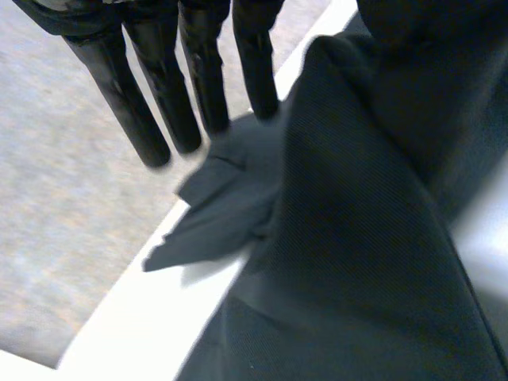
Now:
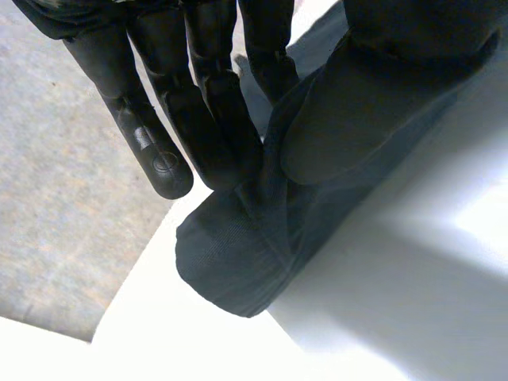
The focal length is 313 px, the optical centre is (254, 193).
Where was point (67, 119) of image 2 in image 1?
[58, 128]
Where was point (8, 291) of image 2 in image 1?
out of view
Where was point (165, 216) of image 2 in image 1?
[151, 236]
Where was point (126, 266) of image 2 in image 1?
[104, 286]
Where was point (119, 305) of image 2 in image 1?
[91, 330]
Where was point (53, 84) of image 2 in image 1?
[47, 92]
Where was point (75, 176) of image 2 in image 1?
[60, 187]
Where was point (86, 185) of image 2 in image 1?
[71, 197]
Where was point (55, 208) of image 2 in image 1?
[35, 219]
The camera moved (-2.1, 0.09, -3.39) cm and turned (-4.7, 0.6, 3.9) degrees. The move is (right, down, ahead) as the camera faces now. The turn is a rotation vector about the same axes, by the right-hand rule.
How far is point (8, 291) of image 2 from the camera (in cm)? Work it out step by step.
Same point in image 1: out of view, so can't triangulate
Estimated depth ≈ 59.6 cm
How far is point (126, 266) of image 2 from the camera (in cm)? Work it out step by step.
Same point in image 1: (104, 286)
Lens distortion: small
With the camera's turn undone = (104, 286) rotated by (4.7, -0.6, -3.9) degrees = (109, 269)
Shift in x = 109 - 126 = -17 px
Pixels from centre = 109 - 254 = -145 px
Depth = (focal length * move right - pixels from centre * move ahead) / shift = (313 * (-2.1) - (-145) * (-3.39)) / (-17) = (-657.3 - 491.55) / (-17) = -1148.85 / (-17) = 67.6 cm
